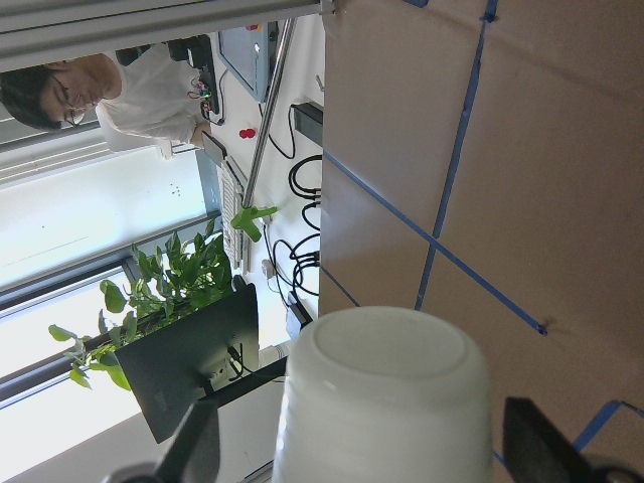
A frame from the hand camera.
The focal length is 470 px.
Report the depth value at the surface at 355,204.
26.8 inches

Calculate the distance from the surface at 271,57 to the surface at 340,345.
31.4 inches

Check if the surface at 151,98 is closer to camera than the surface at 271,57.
no

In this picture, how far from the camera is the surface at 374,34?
20.2 inches

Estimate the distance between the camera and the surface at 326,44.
23.3 inches

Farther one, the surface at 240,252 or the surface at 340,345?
the surface at 240,252

